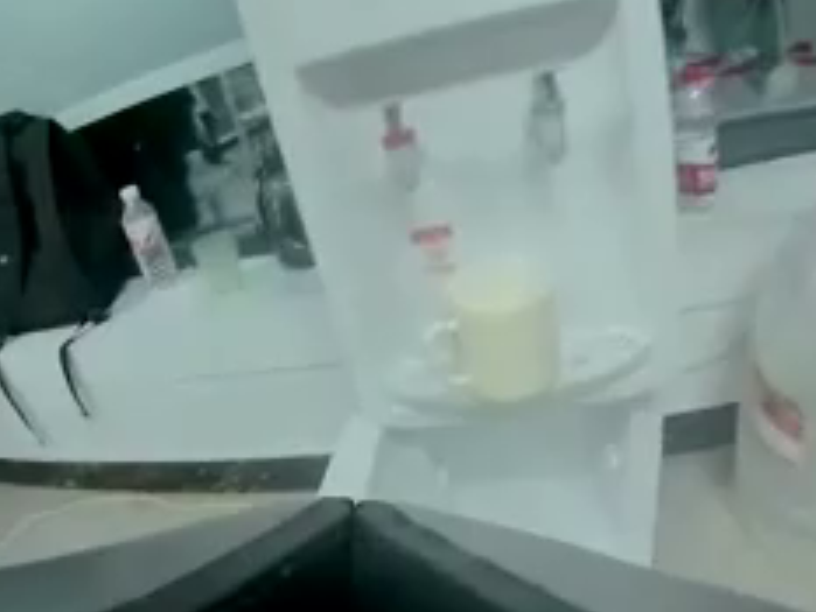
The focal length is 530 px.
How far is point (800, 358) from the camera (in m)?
0.518
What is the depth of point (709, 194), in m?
0.747
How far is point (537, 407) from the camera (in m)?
0.458
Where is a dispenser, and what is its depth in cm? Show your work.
Position in the image: (474, 103)
Edge pixels: (316, 267), (673, 179)
Size in pixels = √((673 − 316)² + (267 − 179)²) = 368 px
Actual size ≈ 29.9 cm
Distance = focal length × actual size ÷ size in pixels = 530 × 29.9 ÷ 368 = 43.1 cm
